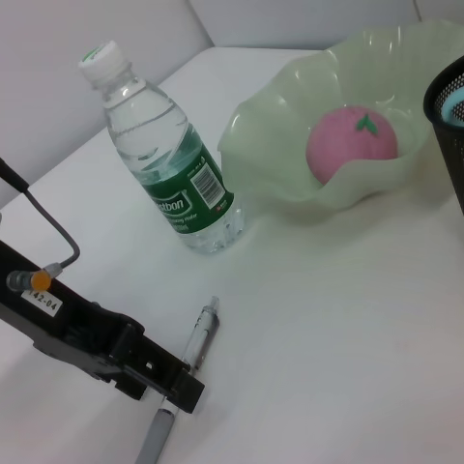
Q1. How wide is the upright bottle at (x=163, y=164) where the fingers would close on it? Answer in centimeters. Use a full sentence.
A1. Measured across, the upright bottle at (x=163, y=164) comes to 5.8 cm.

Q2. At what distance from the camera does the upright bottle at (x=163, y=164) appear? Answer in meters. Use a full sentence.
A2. From the lens, the upright bottle at (x=163, y=164) is about 0.429 m away.

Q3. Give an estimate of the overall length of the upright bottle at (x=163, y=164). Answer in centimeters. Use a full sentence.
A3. In the real world, the longest dimension of the upright bottle at (x=163, y=164) is about 18.0 cm.

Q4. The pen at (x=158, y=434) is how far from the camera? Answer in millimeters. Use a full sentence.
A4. The pen at (x=158, y=434) has a depth from the camera of 358 mm.

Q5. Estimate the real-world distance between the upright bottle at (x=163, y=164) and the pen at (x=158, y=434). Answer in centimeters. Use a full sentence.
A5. The estimated distance from the pen at (x=158, y=434) to the upright bottle at (x=163, y=164) is 18.7 cm.

